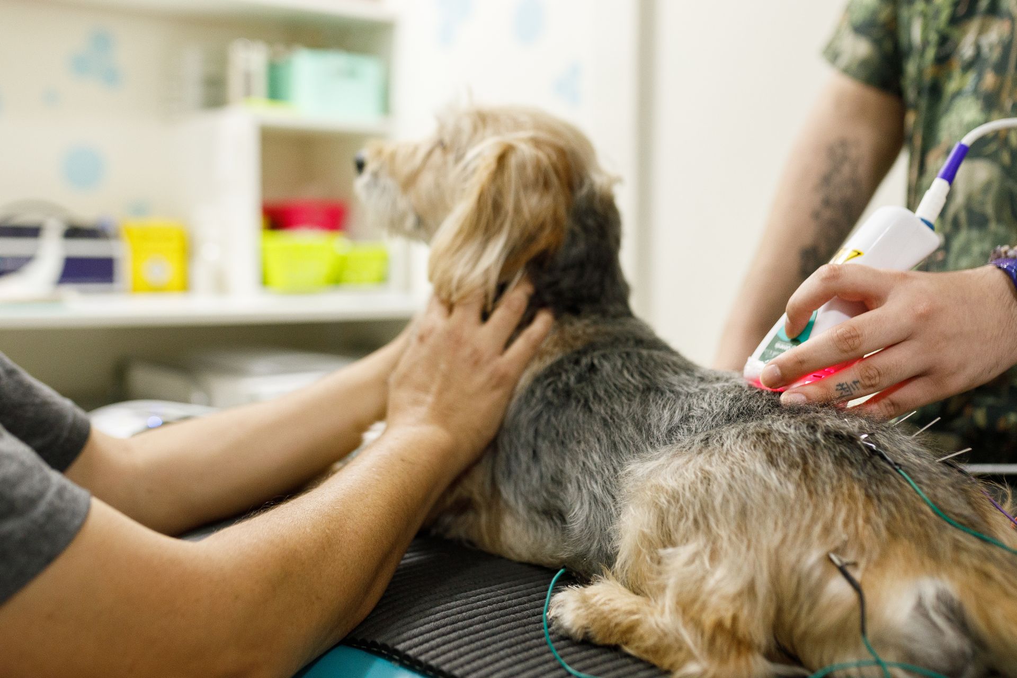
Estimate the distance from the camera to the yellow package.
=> around 2.38 m
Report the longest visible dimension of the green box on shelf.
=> around 0.24 m
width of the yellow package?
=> around 0.15 m
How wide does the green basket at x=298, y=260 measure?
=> around 0.15 m
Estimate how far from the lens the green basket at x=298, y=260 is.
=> around 2.39 m
